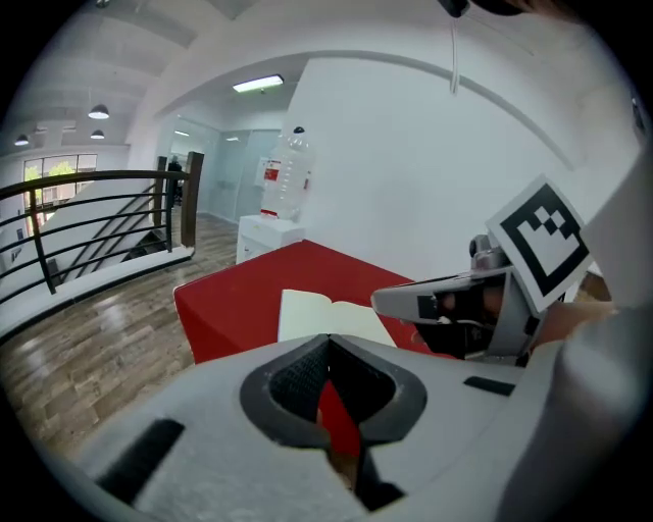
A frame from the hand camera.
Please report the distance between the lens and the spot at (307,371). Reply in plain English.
7.8 centimeters or so.
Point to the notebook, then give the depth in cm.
(332,314), 39.4 centimeters
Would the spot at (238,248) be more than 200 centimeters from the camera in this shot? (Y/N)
N
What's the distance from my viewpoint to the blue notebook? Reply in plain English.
I don't see any blue notebook in this image.
